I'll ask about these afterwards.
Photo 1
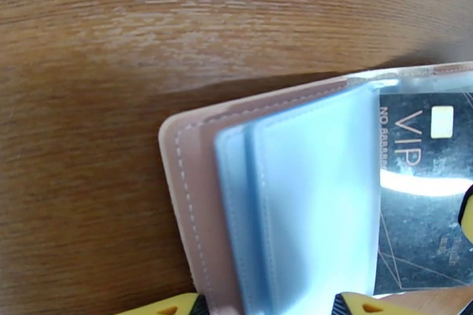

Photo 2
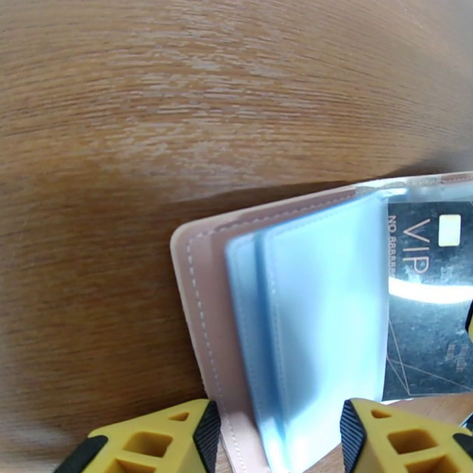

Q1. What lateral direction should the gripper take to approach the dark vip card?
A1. Right

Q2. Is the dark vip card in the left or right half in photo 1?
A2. Right

